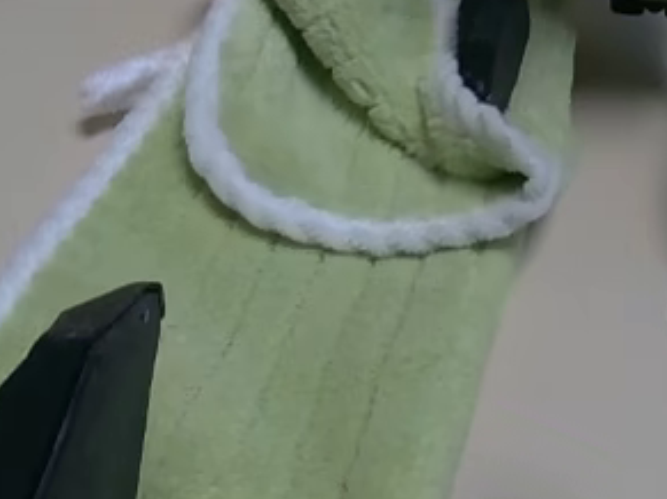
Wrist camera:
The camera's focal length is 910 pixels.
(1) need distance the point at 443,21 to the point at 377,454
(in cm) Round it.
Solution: 14 cm
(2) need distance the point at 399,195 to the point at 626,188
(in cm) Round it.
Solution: 7 cm
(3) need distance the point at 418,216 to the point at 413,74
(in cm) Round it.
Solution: 5 cm
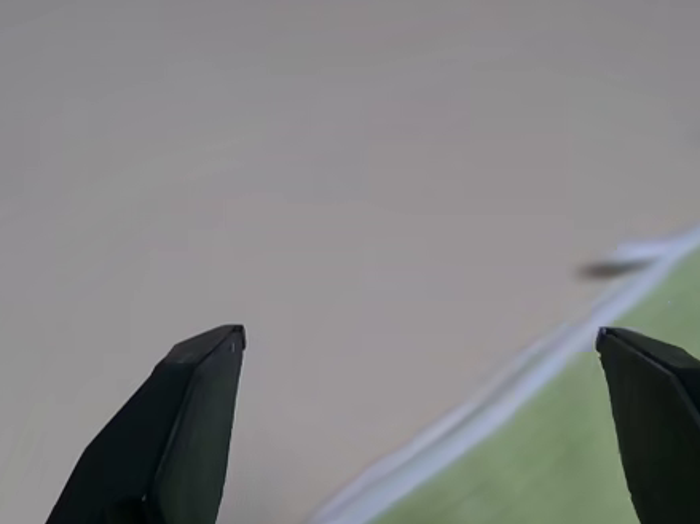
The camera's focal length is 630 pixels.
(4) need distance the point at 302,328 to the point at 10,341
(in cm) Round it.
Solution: 14 cm
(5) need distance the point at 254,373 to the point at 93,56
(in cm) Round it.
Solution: 34 cm
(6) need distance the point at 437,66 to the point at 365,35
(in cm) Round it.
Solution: 7 cm
